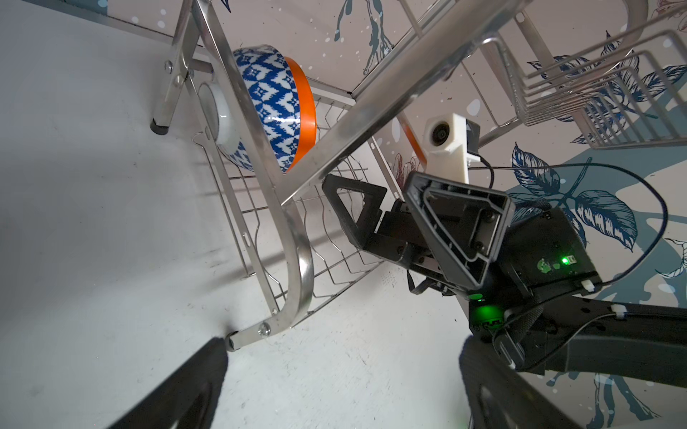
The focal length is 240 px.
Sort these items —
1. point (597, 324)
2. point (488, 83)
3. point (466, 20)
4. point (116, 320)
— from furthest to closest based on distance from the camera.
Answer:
1. point (488, 83)
2. point (597, 324)
3. point (116, 320)
4. point (466, 20)

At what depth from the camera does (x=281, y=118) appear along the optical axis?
0.681 feet

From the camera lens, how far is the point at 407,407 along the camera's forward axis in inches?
13.92

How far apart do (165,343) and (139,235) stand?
3.60 inches

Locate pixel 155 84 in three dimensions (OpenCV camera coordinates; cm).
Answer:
(-22.4, -13.9, 28.8)

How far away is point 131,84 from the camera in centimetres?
26.8

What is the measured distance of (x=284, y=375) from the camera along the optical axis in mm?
254

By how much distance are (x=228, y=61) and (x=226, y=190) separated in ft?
0.30

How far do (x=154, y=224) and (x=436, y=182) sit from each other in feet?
0.82

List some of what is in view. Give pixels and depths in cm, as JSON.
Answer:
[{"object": "blue patterned bowl", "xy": [271, 107], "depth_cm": 20.2}]

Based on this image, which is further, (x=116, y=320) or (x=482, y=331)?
(x=482, y=331)

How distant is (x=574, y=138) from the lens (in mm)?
486

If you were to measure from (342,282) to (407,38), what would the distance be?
0.60 meters

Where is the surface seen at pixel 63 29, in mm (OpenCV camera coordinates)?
(-283, -171, 244)

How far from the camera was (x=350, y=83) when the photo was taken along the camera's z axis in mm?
690

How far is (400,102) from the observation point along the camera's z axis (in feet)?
0.33

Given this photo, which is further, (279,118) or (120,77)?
(120,77)

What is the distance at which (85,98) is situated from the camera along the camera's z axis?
232mm
